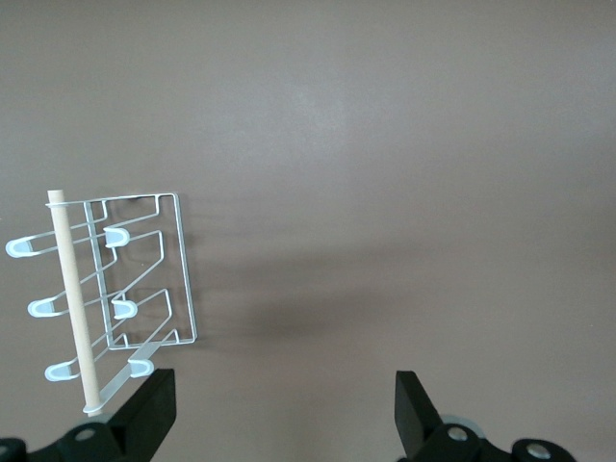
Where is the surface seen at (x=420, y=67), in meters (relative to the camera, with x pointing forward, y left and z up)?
(0.513, -0.151, 0.231)

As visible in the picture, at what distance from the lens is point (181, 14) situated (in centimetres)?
49.8

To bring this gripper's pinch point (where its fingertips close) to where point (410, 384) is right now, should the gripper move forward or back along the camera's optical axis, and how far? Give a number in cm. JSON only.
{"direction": "back", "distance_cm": 3.3}

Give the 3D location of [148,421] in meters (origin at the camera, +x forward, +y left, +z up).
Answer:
(0.125, 0.055, -0.063)

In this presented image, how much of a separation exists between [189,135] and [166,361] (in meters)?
0.345

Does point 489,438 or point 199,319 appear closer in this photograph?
point 199,319

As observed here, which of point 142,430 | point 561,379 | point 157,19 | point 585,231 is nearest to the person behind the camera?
point 142,430

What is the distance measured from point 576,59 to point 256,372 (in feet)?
2.128

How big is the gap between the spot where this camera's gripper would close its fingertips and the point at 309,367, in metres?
0.440

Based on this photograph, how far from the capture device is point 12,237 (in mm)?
542

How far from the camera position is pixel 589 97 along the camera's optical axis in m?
0.522

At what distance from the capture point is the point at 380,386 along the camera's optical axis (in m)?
0.587

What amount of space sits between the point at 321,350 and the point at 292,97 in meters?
0.377

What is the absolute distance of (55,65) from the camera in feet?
1.662

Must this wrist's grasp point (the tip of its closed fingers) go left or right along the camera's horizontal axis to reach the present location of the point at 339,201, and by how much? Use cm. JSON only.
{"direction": "right", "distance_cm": 5.1}

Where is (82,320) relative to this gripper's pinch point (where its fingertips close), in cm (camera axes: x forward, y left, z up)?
(21.9, 22.6, -2.7)

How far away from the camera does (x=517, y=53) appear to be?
51.1 cm

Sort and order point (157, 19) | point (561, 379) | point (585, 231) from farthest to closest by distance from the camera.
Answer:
point (561, 379)
point (585, 231)
point (157, 19)

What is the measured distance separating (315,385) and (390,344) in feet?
0.442

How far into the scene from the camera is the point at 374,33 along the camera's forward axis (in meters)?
0.505

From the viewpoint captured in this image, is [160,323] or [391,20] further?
[160,323]

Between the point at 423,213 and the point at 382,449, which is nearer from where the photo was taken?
the point at 423,213

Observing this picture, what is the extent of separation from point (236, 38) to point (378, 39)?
7.64 inches

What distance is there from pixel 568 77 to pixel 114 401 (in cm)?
83.1

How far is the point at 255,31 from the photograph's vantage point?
503 mm

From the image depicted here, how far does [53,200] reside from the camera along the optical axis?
36.3 centimetres

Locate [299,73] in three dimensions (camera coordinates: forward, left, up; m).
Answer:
(0.512, 0.015, 0.223)
